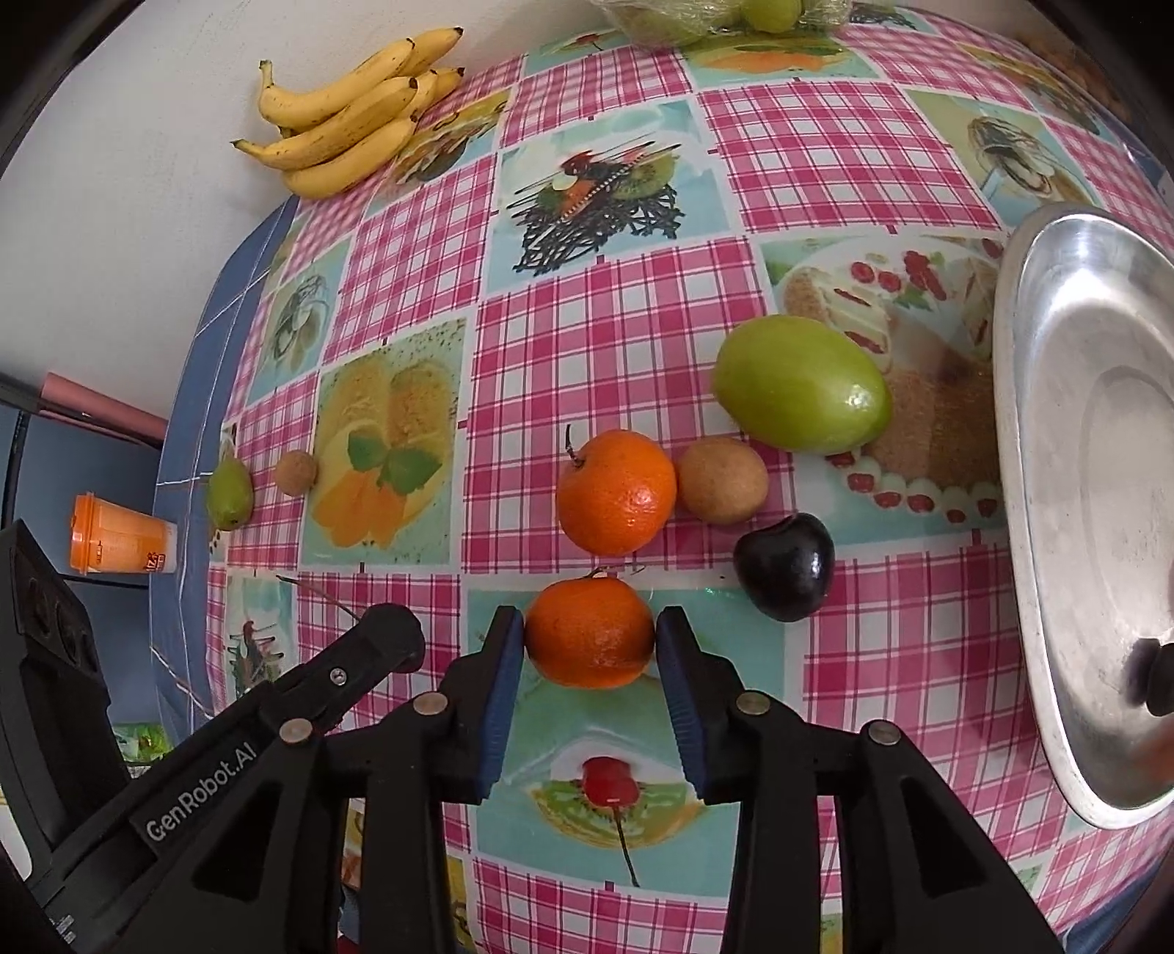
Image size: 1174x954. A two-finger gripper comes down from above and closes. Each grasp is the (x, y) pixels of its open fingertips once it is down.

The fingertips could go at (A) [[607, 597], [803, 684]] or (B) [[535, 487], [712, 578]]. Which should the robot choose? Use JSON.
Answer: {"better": "B", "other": "misses"}

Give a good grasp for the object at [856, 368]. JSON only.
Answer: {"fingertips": [[677, 581], [710, 335]]}

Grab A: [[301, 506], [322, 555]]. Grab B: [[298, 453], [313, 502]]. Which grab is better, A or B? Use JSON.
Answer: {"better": "B", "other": "misses"}

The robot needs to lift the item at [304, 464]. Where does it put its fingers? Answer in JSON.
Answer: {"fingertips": [[282, 515], [331, 434]]}

